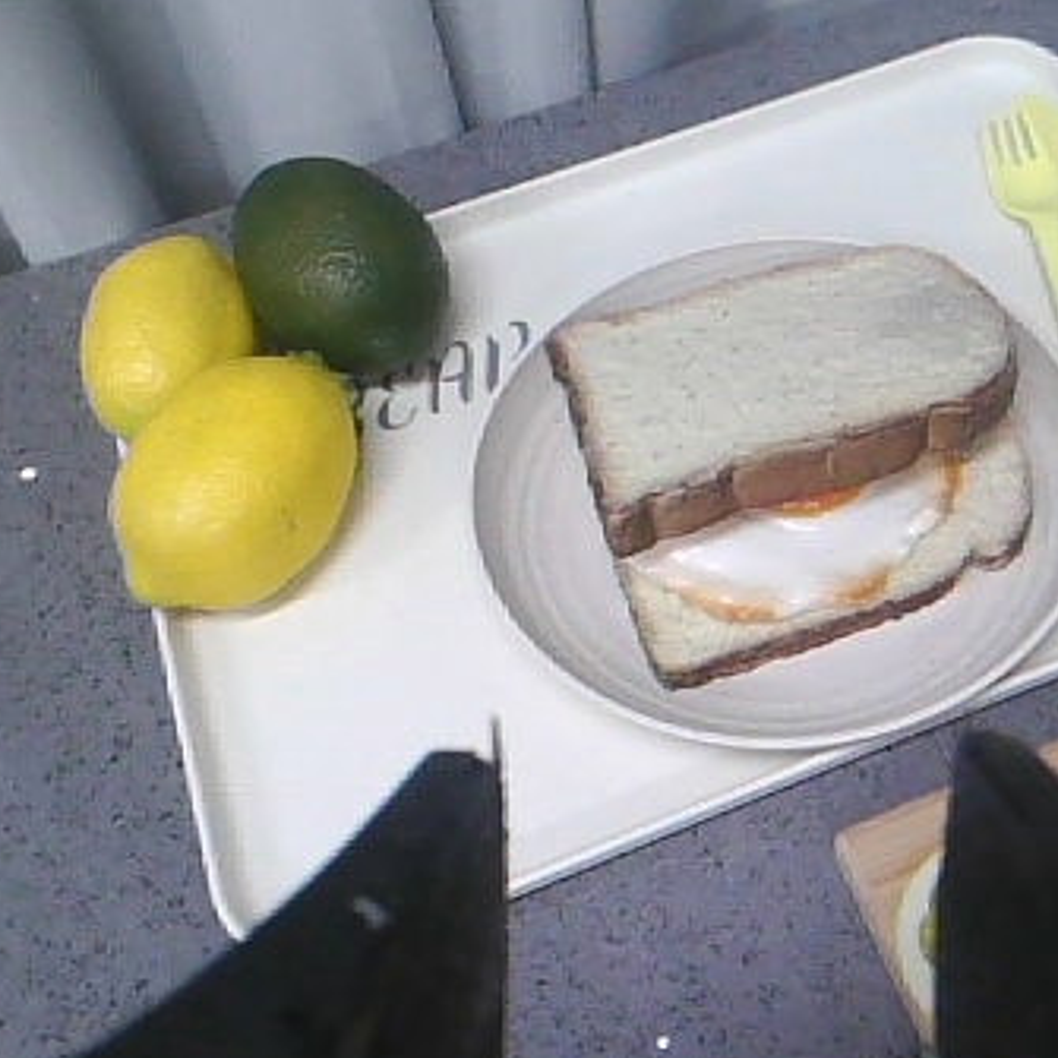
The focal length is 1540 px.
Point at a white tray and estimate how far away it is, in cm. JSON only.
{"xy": [311, 699], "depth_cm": 47.7}
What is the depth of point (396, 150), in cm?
62.5
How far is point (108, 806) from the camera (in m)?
0.46
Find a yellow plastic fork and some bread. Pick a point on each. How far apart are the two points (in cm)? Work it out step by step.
Yellow plastic fork: pixel (1027, 184), depth ≈ 57.9 cm
Bread: pixel (787, 383), depth ≈ 47.2 cm
Difference in the image plane ≈ 12.5 cm
Depth difference = 57.9 − 47.2 = 10.7 cm
Total distance = √(difference in the image plane² + depth difference²) = √(12.5² + 10.7²) = 16.5 cm
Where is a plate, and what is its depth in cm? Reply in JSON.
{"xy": [892, 677], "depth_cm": 46.7}
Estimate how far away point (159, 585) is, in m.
0.47
